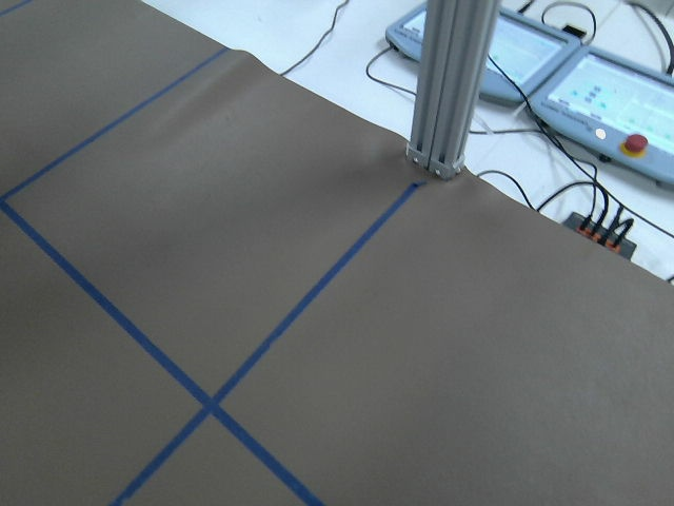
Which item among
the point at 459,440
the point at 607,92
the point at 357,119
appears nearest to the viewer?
the point at 459,440

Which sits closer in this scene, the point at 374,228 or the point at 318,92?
the point at 374,228

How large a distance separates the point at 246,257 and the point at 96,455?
0.788 ft

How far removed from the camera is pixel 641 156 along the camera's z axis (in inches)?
28.15

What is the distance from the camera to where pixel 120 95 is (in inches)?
28.32

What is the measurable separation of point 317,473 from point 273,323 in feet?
0.502

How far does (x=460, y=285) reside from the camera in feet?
1.725

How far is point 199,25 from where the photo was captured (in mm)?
996

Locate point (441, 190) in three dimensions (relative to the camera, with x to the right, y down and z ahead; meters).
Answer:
(0.127, -0.075, 0.598)

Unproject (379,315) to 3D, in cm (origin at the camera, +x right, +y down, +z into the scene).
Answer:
(4.3, 6.7, 50.8)

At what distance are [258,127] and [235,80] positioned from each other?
0.111 meters

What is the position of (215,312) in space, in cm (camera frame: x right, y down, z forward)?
(-13.0, 6.5, 51.6)

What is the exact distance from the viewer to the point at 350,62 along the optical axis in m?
0.913

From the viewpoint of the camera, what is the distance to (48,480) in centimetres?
42.8

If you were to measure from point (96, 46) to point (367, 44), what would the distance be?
1.571 ft

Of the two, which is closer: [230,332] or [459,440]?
[459,440]

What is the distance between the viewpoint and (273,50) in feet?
3.095

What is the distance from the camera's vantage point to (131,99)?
71.4 centimetres

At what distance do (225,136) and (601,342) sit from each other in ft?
1.691

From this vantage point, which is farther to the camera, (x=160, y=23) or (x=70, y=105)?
(x=160, y=23)

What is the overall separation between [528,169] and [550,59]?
0.249 meters

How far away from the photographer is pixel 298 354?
19.18 inches

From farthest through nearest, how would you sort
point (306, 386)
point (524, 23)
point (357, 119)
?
point (524, 23), point (357, 119), point (306, 386)
